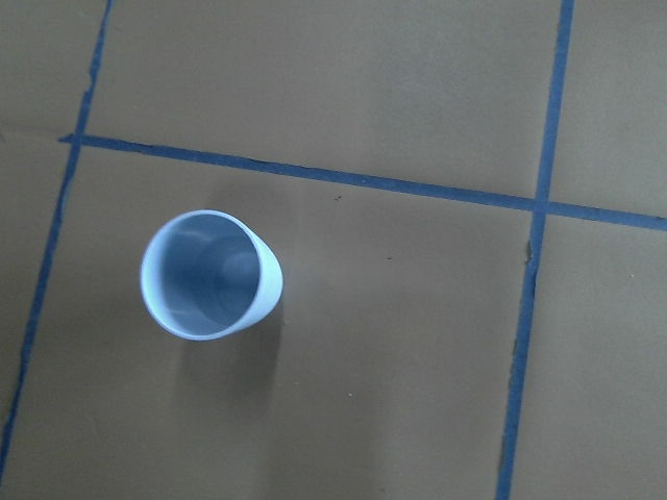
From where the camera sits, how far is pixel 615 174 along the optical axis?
1.238 ft

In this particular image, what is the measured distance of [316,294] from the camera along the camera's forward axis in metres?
0.390

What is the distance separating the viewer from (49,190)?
42.7 cm

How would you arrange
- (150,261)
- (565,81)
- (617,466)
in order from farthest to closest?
1. (565,81)
2. (617,466)
3. (150,261)

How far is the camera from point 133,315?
40.4 centimetres

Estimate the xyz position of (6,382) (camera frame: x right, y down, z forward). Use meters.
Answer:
(-0.279, 0.115, 0.409)

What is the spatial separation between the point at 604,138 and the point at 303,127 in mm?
243

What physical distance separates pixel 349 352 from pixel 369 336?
0.066ft

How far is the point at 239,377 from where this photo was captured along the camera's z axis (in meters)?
0.389

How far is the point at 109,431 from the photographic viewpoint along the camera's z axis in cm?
39.4

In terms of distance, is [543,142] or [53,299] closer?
[543,142]

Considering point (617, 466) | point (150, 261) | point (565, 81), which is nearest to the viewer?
point (150, 261)

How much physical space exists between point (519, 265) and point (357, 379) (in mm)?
155

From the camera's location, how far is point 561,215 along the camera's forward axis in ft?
1.239

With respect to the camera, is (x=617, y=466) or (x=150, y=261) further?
(x=617, y=466)

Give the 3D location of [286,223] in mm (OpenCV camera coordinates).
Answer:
(-40, -21, 400)

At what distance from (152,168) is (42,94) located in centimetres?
13.3

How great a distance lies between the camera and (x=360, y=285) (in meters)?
0.387

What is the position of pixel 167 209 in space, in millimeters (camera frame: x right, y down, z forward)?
(-143, -33, 413)

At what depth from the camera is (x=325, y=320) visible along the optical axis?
0.387 m

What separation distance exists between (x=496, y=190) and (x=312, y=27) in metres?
0.211

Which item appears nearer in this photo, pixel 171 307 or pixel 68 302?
pixel 171 307

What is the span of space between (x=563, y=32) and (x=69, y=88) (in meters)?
0.432
